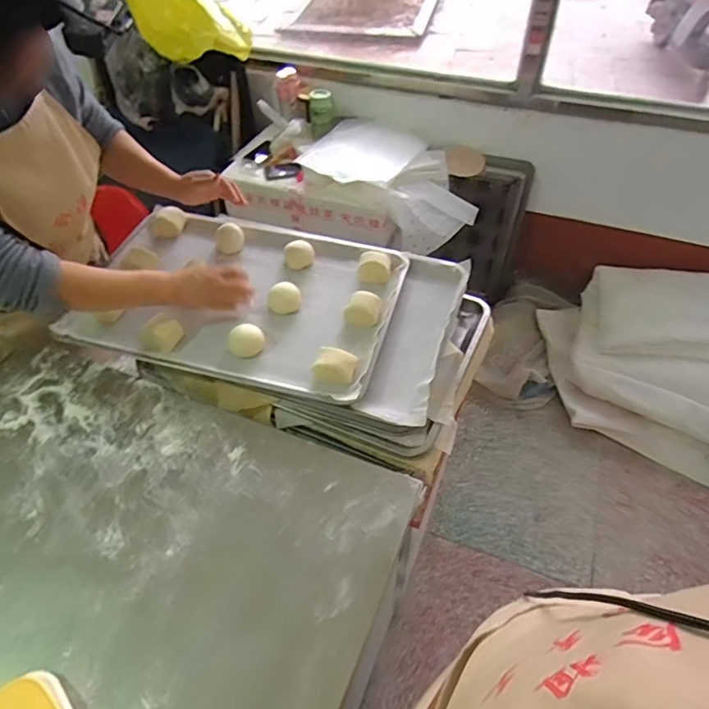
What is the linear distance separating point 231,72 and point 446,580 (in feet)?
5.682

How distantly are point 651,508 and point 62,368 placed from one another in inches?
61.91

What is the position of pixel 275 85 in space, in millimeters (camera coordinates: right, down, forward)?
(-274, -931, 1791)

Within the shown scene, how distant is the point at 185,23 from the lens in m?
1.608

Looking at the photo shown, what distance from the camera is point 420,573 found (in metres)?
1.394

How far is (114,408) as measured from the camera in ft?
2.848

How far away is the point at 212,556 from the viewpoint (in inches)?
27.67

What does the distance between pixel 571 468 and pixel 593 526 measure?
18.5 centimetres

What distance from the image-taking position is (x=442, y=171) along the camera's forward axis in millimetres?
1694

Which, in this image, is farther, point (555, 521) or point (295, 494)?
point (555, 521)

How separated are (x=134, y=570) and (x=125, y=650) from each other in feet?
0.315

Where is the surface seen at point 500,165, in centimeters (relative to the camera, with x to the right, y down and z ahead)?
(50.2, -64.8, 177.0)

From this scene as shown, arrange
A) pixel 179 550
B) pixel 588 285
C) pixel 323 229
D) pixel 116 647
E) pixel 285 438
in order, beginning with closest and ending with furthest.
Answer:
pixel 116 647
pixel 179 550
pixel 285 438
pixel 323 229
pixel 588 285

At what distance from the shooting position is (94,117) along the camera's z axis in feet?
3.131

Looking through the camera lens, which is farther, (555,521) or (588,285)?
(588,285)

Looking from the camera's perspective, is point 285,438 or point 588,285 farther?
point 588,285

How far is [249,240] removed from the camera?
1.114 meters

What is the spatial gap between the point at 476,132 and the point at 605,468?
119.3 cm

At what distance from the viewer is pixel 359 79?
1831 millimetres

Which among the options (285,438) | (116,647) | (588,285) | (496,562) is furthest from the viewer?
(588,285)

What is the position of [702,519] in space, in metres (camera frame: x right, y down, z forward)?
(1.008, 0.479, 1.497)

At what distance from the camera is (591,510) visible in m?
1.516

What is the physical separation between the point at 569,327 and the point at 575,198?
1.493 feet
